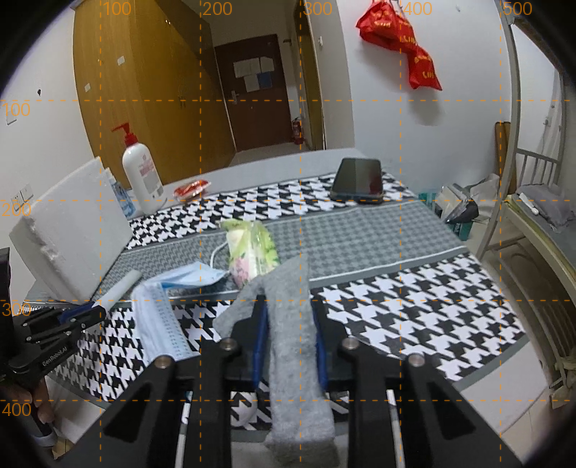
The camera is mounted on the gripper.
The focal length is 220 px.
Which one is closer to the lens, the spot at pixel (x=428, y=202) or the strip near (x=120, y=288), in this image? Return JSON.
{"estimate": "strip near (x=120, y=288)"}
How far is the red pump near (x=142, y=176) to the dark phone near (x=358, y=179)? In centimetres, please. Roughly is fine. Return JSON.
{"estimate_cm": 39}
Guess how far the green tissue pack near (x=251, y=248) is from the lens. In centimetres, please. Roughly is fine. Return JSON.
{"estimate_cm": 20}
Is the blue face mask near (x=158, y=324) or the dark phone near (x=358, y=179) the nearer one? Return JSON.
{"estimate": "blue face mask"}
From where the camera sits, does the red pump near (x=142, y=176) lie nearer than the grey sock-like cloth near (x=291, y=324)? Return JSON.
{"estimate": false}
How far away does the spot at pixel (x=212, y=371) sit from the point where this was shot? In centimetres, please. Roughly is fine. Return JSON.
{"estimate_cm": 6}
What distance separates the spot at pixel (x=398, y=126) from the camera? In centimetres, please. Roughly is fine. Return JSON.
{"estimate_cm": 109}
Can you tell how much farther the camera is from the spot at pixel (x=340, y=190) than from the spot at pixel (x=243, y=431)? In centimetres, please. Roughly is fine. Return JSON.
{"estimate_cm": 20}
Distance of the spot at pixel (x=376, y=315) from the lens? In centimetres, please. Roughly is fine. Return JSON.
{"estimate_cm": 16}
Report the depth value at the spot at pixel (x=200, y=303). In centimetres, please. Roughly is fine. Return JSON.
{"estimate_cm": 20}
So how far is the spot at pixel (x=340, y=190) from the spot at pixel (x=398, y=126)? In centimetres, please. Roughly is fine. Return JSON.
{"estimate_cm": 119}
